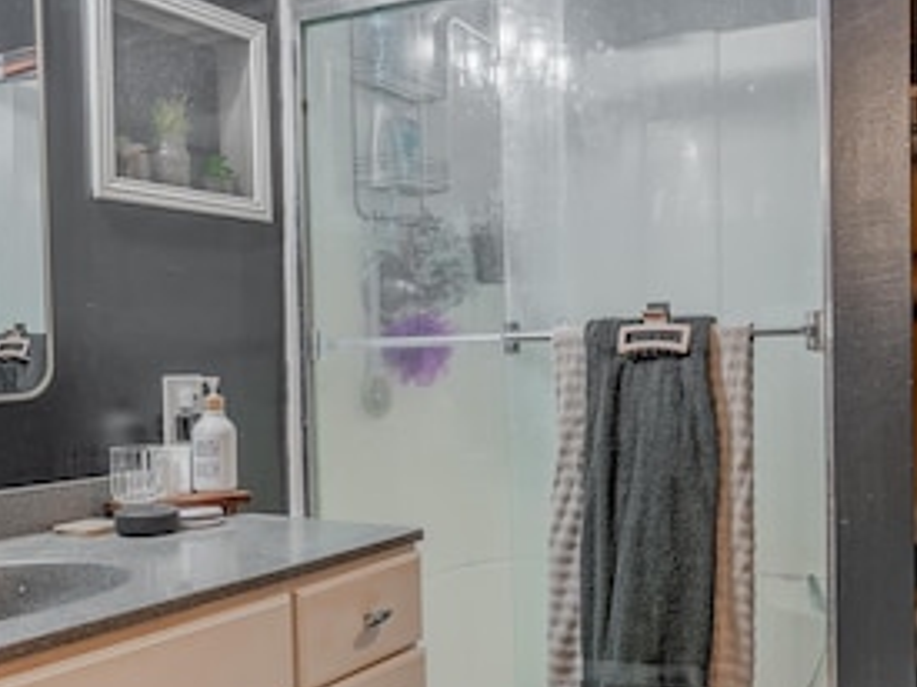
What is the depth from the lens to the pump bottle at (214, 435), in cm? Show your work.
Edge pixels: (215, 389), (214, 494)
Real size parallel to the image plane ≈ 19.3 cm
Size in pixels = √((215 − 214)² + (494 − 389)²) = 105 px
Focal length ≈ 1050 px
Distance = focal length × real size / size in pixels = 1050 × 19.3 / 105 = 193.0 cm
